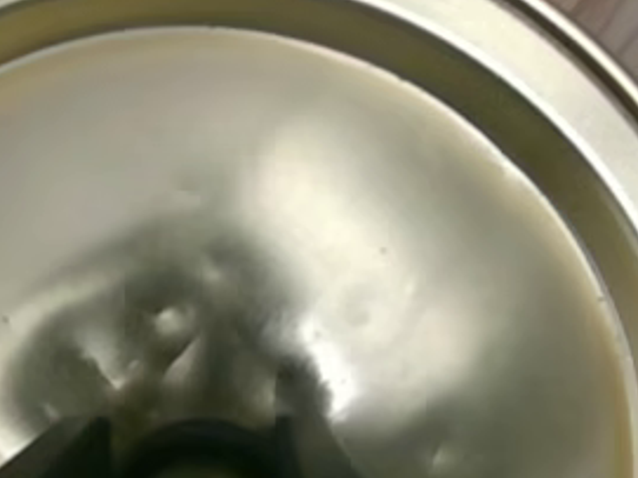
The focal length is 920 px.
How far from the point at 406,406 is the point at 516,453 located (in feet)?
0.061

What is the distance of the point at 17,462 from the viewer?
4.34 inches

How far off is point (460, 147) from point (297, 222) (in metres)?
0.027

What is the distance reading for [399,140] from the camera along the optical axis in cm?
14.0

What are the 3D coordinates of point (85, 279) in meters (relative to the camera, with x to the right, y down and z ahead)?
(-0.036, 0.006, 0.140)

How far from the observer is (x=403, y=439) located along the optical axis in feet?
0.469

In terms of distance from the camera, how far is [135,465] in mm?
127

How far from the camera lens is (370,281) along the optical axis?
0.142 meters

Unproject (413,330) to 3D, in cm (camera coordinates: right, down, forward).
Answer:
(1.4, 1.4, 14.3)

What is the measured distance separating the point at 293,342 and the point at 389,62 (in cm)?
4.5

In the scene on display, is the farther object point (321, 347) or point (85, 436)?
point (321, 347)

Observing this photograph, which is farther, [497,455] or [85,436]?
[497,455]

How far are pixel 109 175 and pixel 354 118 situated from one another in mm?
38

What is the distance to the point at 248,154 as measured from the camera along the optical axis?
0.457 ft

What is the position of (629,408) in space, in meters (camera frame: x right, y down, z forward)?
(0.048, 0.026, 0.144)

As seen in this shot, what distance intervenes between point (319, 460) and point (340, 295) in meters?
0.035

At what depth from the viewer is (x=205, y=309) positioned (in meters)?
0.141

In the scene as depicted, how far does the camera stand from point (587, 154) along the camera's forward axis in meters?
0.134

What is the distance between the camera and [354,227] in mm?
141

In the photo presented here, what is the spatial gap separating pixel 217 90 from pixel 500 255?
5.0 centimetres
